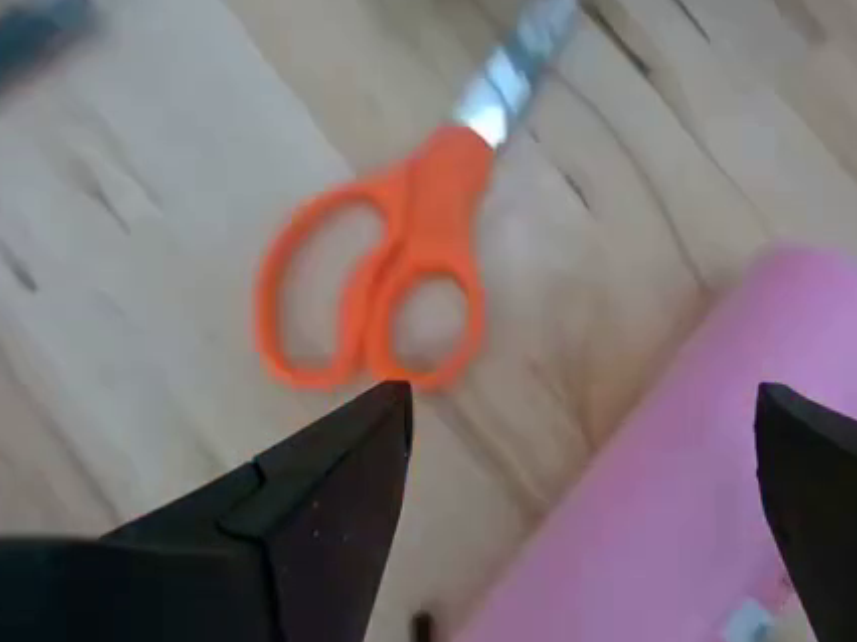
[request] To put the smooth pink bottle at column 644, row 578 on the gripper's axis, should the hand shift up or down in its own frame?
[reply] You'd move down.
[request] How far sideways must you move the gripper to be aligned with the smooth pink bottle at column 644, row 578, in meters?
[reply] Estimate: 0.016 meters to the right.
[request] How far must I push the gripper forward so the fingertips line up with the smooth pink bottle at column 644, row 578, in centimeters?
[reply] 1.0 centimeters in the pointing direction.
